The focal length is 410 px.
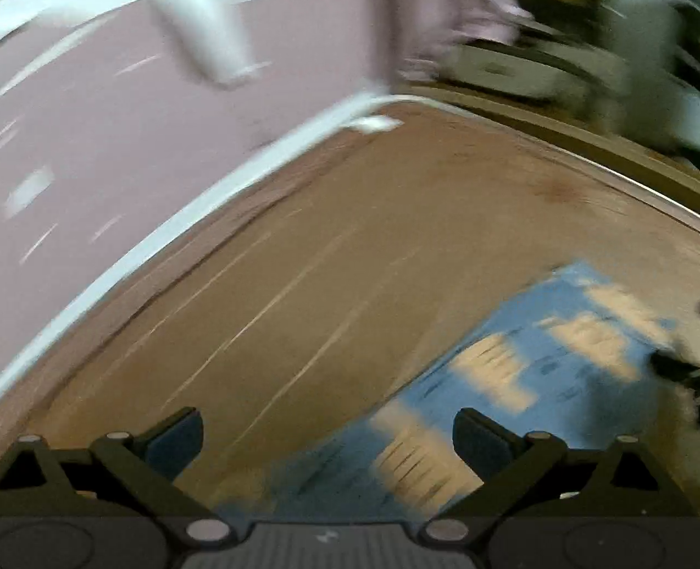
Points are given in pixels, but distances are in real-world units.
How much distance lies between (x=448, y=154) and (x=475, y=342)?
11.86 inches

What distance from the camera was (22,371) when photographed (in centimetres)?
28.5

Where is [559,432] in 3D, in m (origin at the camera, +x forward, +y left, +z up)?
(0.237, -0.142, -0.096)

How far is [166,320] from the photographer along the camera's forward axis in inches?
12.70

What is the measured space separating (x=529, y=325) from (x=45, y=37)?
460 mm

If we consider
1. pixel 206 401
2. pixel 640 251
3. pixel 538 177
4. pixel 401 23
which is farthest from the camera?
pixel 401 23

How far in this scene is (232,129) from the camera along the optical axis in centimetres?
43.8

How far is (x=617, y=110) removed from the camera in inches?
23.08

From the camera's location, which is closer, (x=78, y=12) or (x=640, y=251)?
(x=78, y=12)

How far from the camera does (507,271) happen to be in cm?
35.9

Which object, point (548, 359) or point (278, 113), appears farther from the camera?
point (278, 113)

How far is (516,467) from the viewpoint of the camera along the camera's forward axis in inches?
3.01

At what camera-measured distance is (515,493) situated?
0.07m

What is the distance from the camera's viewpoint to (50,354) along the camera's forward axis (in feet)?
0.97

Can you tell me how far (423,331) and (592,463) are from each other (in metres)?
0.24

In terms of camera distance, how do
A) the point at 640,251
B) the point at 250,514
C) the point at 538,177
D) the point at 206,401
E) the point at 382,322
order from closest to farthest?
the point at 250,514 < the point at 206,401 < the point at 382,322 < the point at 640,251 < the point at 538,177

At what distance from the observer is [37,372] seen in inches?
11.04

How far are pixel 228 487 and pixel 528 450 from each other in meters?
0.20

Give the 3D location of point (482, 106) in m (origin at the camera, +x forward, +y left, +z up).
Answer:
(0.588, -0.212, 0.284)

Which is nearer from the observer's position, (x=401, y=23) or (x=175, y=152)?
(x=175, y=152)

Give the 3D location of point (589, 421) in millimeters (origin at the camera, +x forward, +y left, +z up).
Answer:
(243, -171, -93)

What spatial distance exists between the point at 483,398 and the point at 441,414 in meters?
0.03

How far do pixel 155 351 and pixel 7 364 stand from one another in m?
0.16
